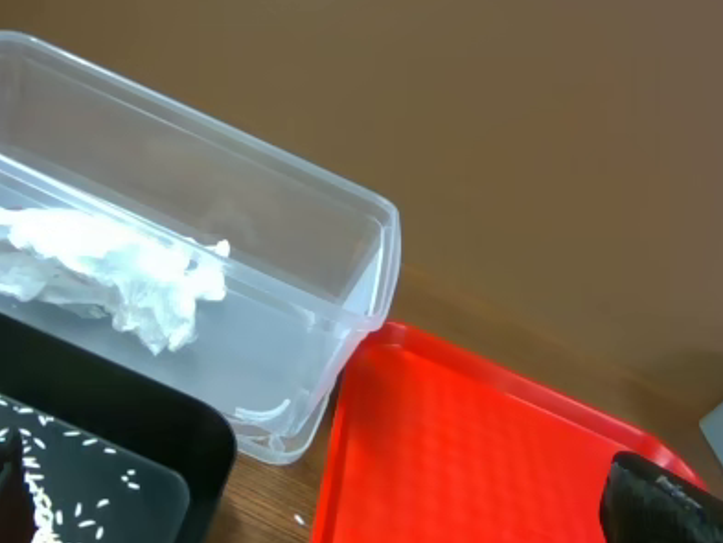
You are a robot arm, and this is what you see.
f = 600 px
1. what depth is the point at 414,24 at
54.3 cm
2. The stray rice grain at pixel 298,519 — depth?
30.6 cm
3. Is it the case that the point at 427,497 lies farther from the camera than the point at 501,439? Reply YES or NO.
NO
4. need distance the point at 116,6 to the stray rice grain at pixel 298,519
51.8 cm
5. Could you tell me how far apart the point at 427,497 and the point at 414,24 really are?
40.2 cm
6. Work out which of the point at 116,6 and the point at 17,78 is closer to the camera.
the point at 17,78
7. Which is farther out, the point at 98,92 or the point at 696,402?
the point at 696,402
